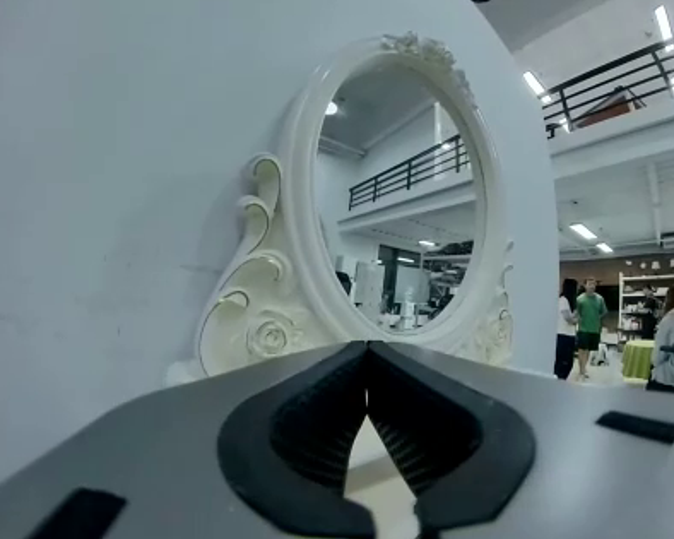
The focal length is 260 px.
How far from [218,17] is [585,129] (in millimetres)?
3411

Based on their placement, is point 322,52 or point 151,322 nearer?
point 151,322

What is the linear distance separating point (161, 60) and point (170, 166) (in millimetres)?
175

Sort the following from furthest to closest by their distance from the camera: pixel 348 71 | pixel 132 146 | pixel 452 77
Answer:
pixel 452 77 → pixel 348 71 → pixel 132 146

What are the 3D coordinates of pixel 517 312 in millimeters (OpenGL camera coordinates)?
(510, -144, -654)

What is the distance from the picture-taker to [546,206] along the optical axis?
826mm

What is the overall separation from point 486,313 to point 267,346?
1.535ft

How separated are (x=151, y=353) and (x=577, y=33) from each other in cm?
532.7

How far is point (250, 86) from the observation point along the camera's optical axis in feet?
1.08

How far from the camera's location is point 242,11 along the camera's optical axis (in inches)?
11.95

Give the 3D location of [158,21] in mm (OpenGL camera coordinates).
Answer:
(-305, 373, -252)

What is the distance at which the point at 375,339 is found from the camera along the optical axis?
39.5cm

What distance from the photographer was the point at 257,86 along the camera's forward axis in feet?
1.09

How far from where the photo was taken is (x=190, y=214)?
1.041 ft

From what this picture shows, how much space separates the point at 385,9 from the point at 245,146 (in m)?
0.53

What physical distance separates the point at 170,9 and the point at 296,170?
0.37m

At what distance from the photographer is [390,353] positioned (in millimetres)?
103

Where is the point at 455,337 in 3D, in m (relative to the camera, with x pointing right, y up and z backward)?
(0.225, -0.139, -0.476)

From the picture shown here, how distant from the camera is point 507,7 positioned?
2071 millimetres

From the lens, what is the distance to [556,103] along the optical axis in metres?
2.20

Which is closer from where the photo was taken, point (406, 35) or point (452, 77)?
point (406, 35)

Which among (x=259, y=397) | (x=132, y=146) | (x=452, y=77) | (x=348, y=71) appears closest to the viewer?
(x=259, y=397)

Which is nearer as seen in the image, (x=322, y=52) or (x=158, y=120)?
(x=158, y=120)
